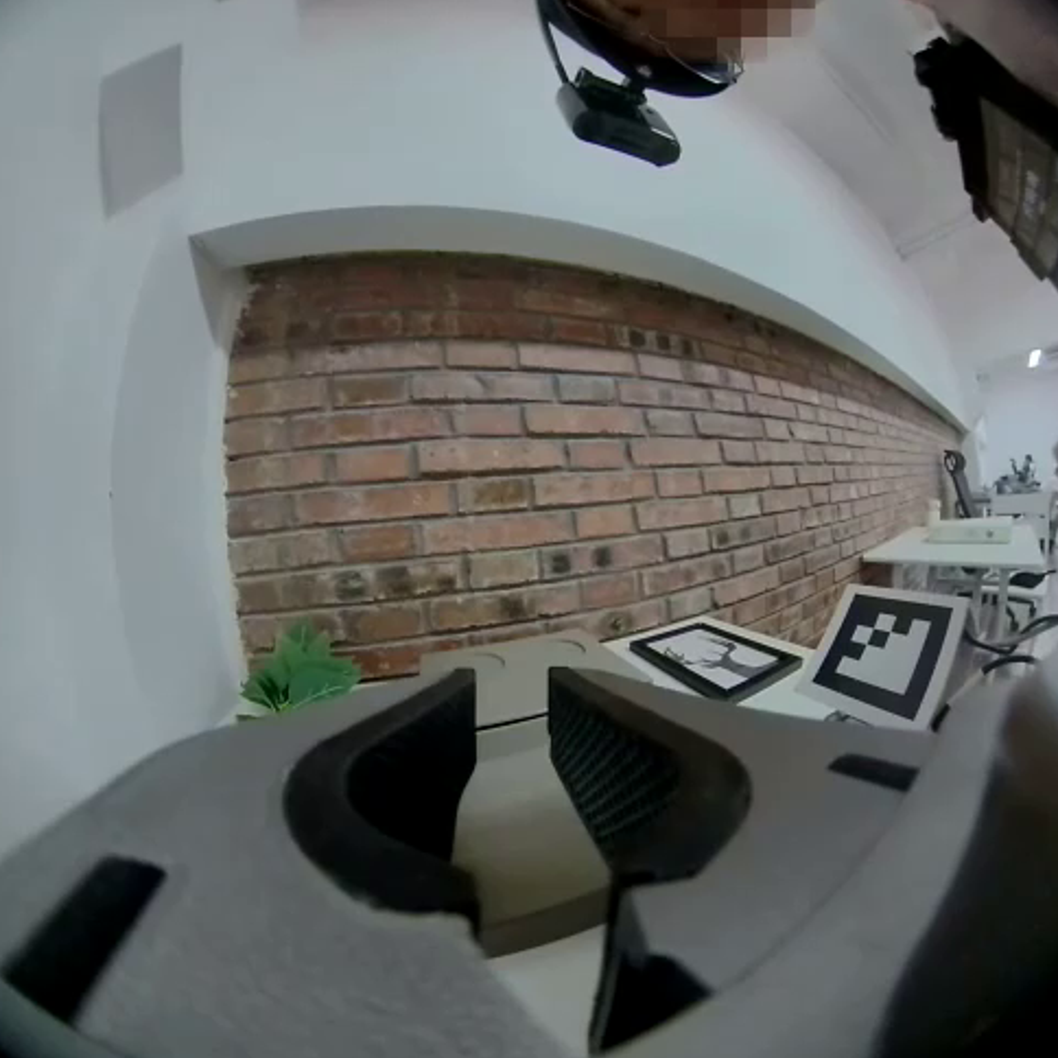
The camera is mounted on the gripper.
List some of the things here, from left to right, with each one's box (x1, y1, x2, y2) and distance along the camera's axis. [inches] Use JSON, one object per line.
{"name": "green plant", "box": [238, 621, 361, 721], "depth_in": 12.8}
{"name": "white desk", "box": [606, 616, 833, 719], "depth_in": 11.0}
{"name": "black framed picture", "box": [630, 623, 802, 702], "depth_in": 14.9}

